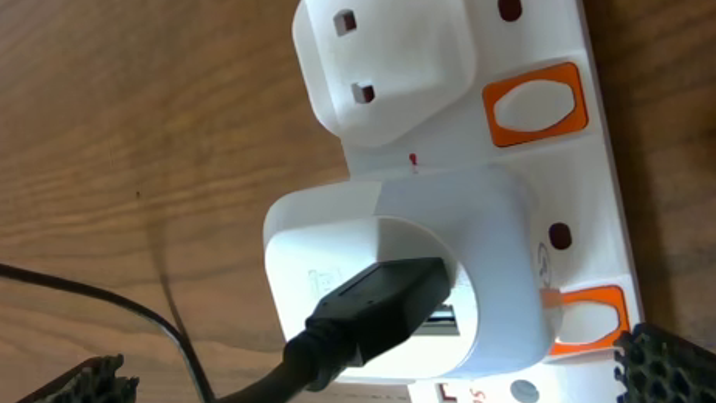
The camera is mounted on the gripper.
Seen from the camera, the white plug at 380,36 lies at a depth of 124mm.
Comparing the white adapter at 502,270 and the orange switch at 589,315, the smaller distance from the camera belongs to the white adapter.
Seen from the camera, the spot at 211,10 lies at a depth of 184mm.
